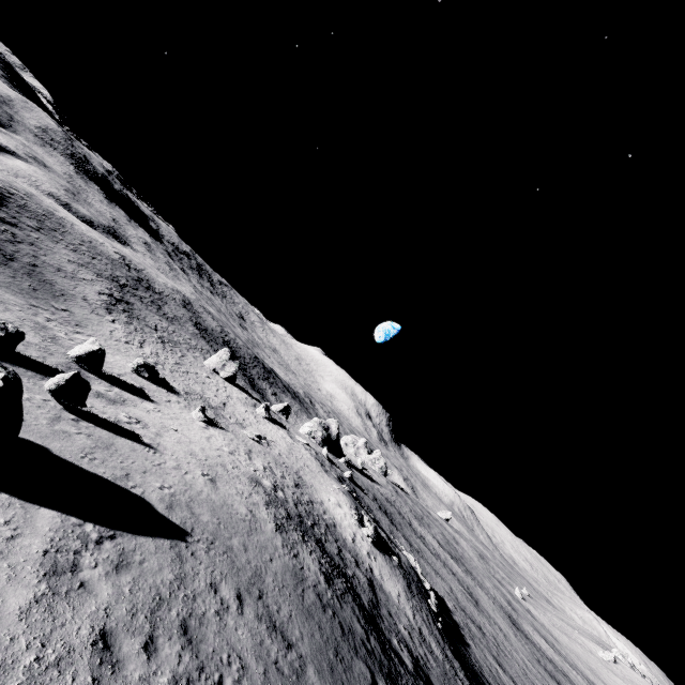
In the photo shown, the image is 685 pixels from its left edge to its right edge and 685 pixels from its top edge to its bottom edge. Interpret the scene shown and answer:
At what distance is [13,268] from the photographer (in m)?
35.7

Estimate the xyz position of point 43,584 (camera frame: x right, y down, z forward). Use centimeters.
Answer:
(-625, 507, 716)

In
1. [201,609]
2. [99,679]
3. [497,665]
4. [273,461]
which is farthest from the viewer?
[497,665]

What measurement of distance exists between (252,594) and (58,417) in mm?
10430

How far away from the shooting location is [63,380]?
14.7 metres

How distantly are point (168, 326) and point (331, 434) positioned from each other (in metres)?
40.4

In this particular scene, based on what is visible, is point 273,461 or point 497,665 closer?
point 273,461

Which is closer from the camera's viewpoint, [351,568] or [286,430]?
[351,568]

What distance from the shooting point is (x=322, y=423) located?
251ft

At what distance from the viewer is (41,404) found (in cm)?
1444

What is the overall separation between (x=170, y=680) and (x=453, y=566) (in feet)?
267

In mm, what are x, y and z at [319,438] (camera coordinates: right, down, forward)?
(-4871, 20277, 72500)

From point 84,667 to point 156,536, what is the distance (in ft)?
16.0

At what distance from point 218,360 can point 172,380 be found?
72.7 ft

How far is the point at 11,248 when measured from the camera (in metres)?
38.6

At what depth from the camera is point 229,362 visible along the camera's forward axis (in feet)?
205

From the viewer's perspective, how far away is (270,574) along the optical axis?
1393cm

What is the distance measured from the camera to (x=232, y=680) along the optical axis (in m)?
8.28

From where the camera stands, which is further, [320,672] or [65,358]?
[65,358]

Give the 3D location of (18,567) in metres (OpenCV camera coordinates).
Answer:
(-6.75, 4.69, 7.14)

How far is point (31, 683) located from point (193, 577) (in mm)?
5218

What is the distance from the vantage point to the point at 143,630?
778 centimetres

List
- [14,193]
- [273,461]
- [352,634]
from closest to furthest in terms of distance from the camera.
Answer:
[352,634] → [273,461] → [14,193]
